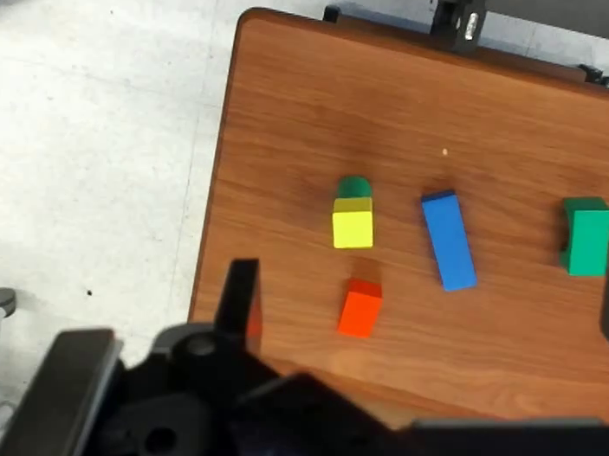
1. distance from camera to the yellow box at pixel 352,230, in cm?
approx. 46.6 centimeters
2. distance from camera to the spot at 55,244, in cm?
approx. 151.2 centimeters
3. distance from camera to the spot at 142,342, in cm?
approx. 159.9 centimeters
